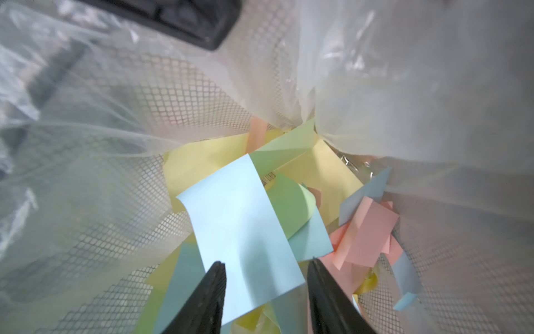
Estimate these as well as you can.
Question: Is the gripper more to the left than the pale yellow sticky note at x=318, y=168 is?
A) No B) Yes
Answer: B

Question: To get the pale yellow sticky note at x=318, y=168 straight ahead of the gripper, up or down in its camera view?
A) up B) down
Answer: A

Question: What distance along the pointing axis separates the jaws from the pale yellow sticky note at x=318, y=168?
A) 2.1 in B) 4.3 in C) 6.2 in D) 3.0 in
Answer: D

